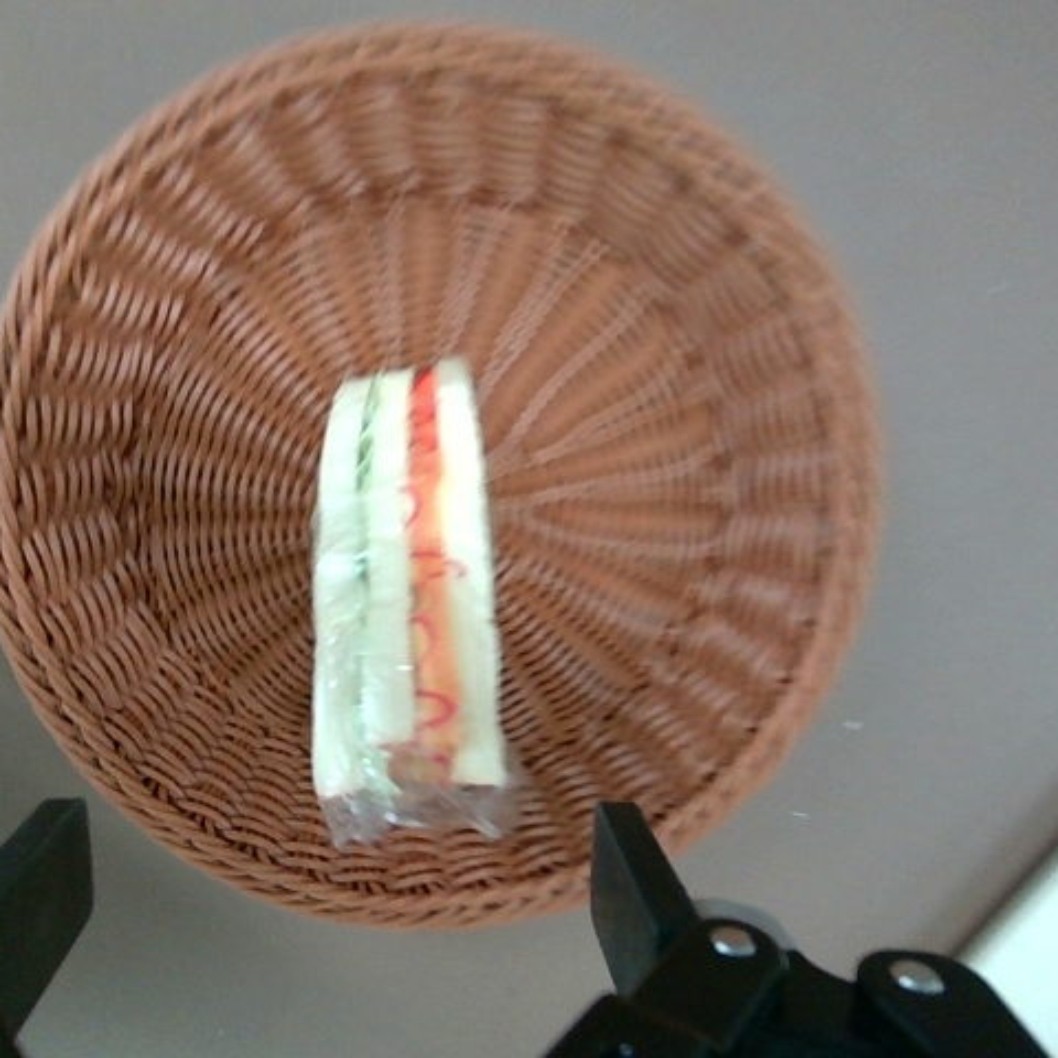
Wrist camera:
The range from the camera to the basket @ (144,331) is 297 mm.
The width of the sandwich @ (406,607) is 50 mm.
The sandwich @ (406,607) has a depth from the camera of 231 mm.
